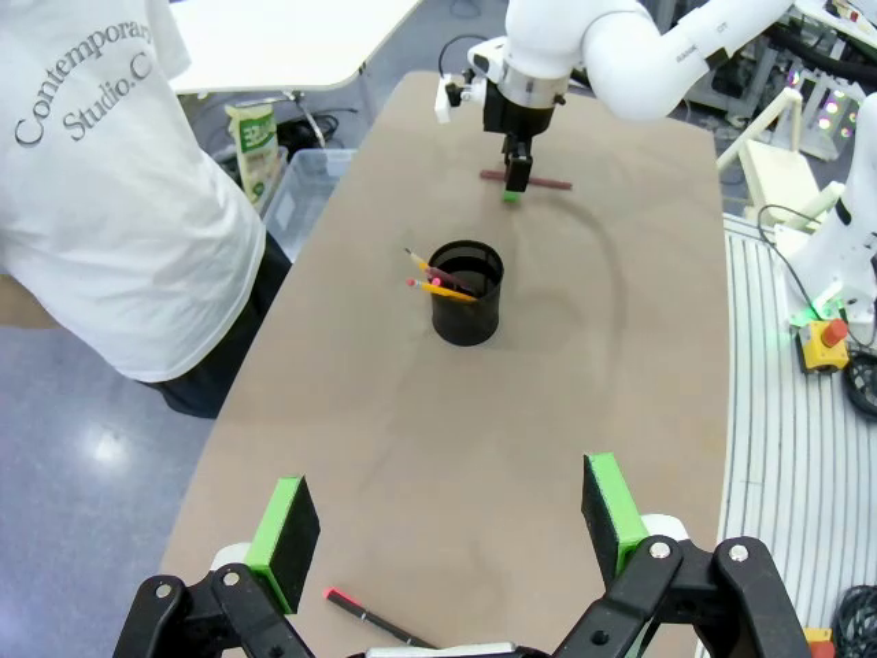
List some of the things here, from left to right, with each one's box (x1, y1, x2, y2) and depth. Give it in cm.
white table: [171, 0, 419, 93]; 103.2 cm
green and white bag: [226, 104, 280, 204]; 169.2 cm
clear plastic bin: [264, 149, 356, 262]; 198.1 cm
black pen: [323, 588, 437, 650]; 45.6 cm
cream wooden chair: [717, 88, 844, 232]; 101.0 cm
white table: [719, 215, 877, 628]; 61.1 cm
yellow emergency stop box: [798, 319, 850, 373]; 64.9 cm

